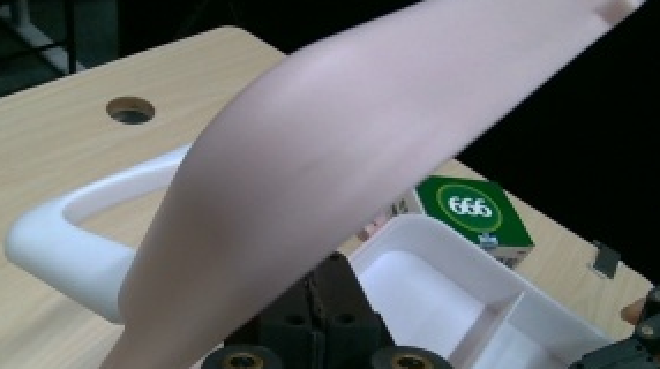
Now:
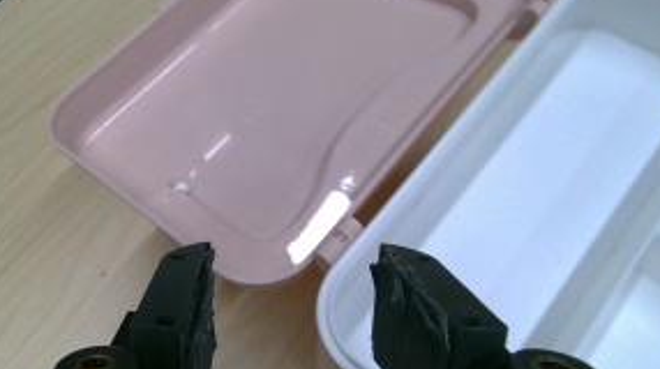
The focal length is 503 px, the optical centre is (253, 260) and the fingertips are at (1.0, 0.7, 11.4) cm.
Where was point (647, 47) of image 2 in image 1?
[448, 274]
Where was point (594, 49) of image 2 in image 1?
[412, 267]
